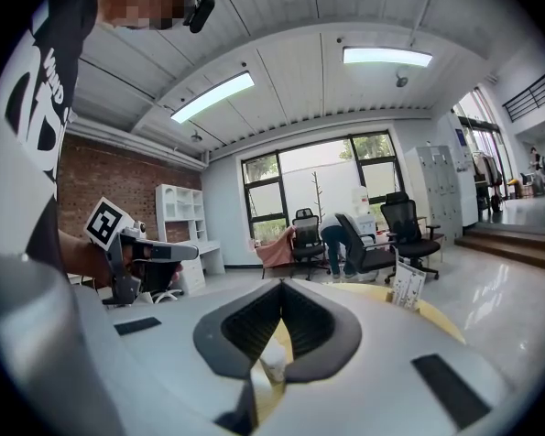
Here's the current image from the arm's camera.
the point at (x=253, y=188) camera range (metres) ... 3.40
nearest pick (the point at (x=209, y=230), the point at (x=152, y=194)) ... point at (x=152, y=194)
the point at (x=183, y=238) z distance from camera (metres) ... 2.80
